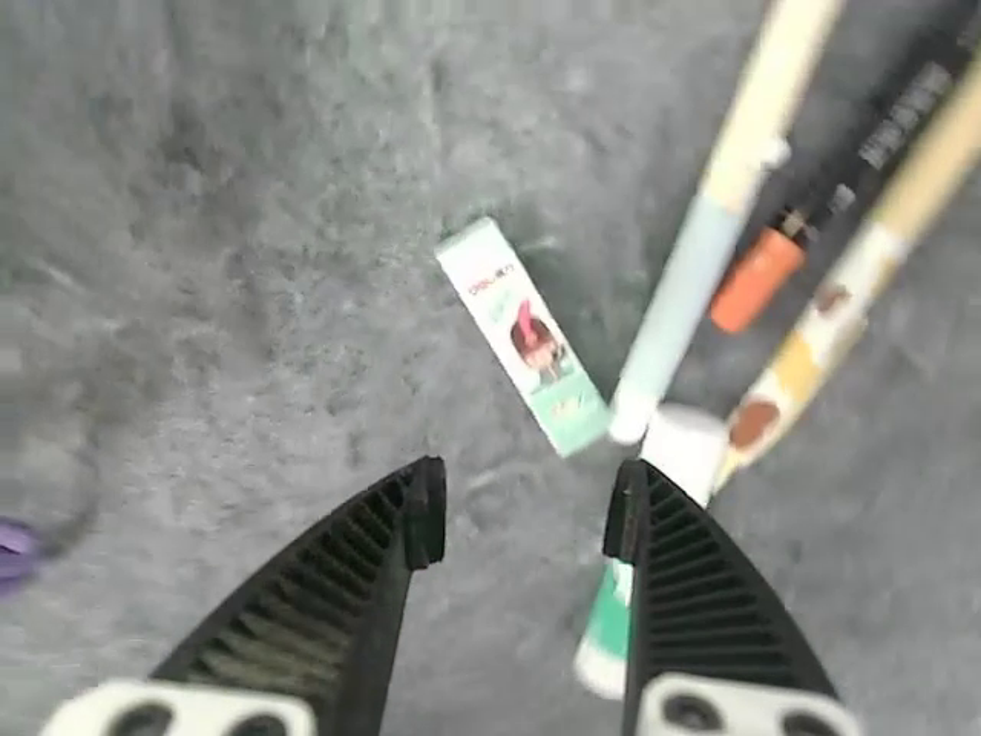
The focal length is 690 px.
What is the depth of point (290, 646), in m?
0.09
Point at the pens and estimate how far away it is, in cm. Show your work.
Pixel: (739, 170)
Edge pixels: (689, 204), (744, 226)
Size in the image = √((744 − 689)² + (226 − 204)²) = 59 px
True size ≈ 1.5 cm
Depth = focal length × true size / size in the image = 690 × 1.5 / 59 = 17.5 cm
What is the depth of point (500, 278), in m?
0.17
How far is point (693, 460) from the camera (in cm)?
17.8
